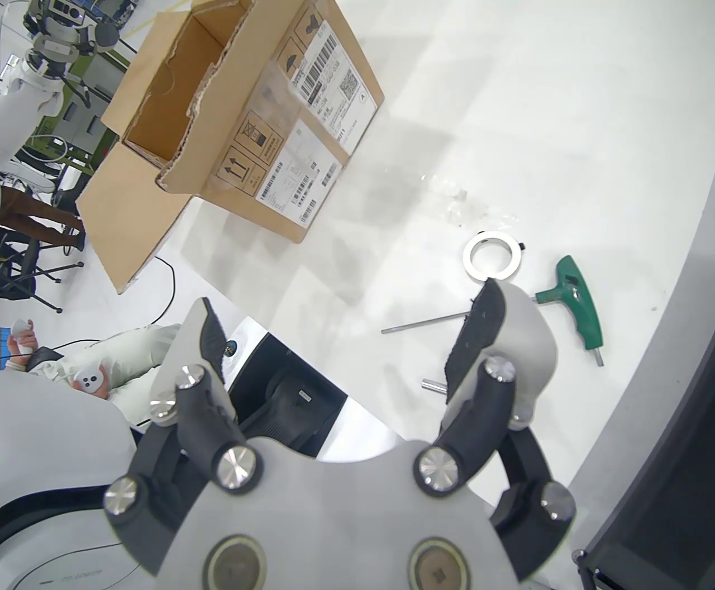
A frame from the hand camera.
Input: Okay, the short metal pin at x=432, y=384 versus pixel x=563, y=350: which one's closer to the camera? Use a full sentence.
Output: Comparing the short metal pin at x=432, y=384 with pixel x=563, y=350, the nearer to the camera is pixel x=563, y=350.
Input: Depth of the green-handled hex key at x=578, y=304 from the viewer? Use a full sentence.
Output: The green-handled hex key at x=578, y=304 lies at roughly 20.8 cm from the camera.
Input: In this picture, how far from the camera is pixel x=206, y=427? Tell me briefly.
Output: The range from the camera to pixel x=206, y=427 is 6.8 cm.
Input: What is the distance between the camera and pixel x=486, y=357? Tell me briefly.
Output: Pixel x=486, y=357 has a depth from the camera of 7.8 cm.
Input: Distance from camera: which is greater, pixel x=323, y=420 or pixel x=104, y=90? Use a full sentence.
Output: Of pixel x=323, y=420 and pixel x=104, y=90, the one sitting further away is pixel x=104, y=90.
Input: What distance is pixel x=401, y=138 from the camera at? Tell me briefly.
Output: The picture puts pixel x=401, y=138 at a depth of 33.6 cm.
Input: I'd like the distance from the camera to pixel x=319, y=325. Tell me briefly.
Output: From the lens, pixel x=319, y=325 is about 34.9 cm away.
